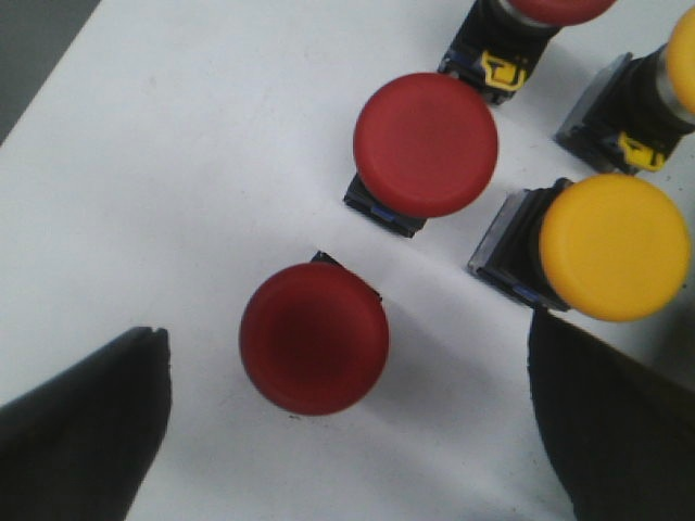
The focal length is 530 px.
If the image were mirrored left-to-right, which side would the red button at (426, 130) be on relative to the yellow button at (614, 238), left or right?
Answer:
right
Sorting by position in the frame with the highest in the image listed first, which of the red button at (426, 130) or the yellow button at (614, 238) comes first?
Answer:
the red button
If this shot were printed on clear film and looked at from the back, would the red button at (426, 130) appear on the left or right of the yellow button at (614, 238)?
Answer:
right
